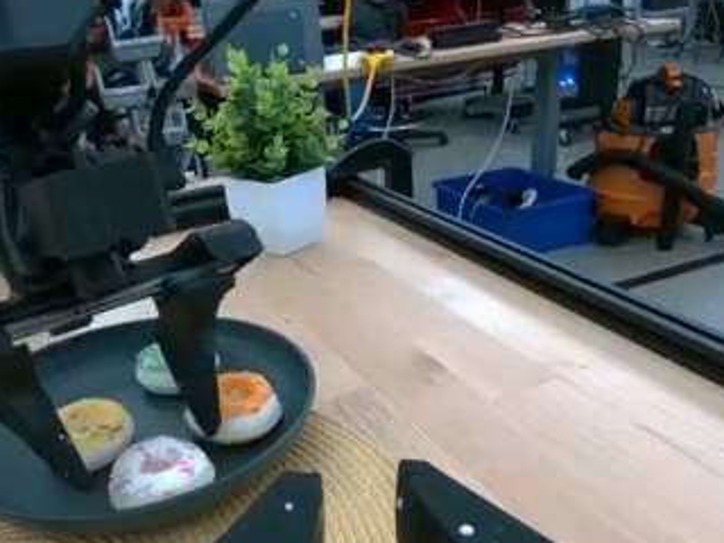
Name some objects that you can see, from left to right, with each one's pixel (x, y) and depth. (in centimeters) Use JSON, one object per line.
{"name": "donut", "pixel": [154, 469], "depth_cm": 33.8}
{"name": "green potted plant", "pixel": [272, 136], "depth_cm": 57.9}
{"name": "blue plastic bin", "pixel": [559, 218], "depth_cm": 264.3}

